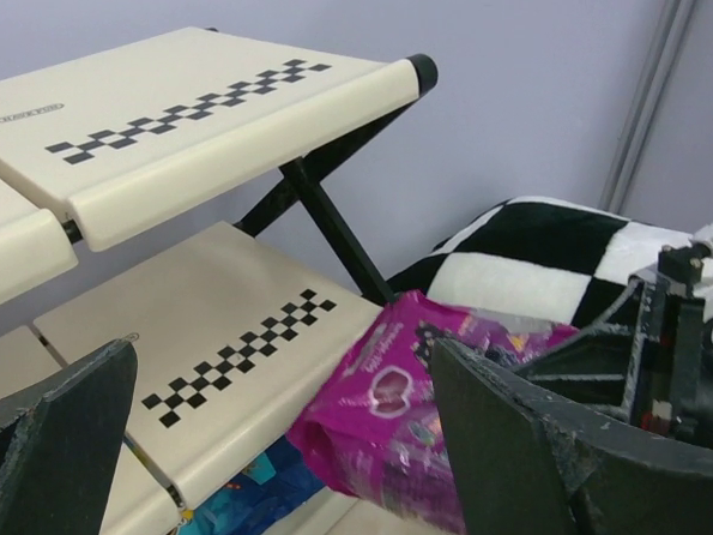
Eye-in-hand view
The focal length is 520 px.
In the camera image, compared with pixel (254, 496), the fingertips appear higher.
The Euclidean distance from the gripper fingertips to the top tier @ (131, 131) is 18.8cm.
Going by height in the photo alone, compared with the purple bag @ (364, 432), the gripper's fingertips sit higher.
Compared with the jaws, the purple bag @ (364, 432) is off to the right.
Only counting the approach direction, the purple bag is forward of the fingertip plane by 3.7cm.
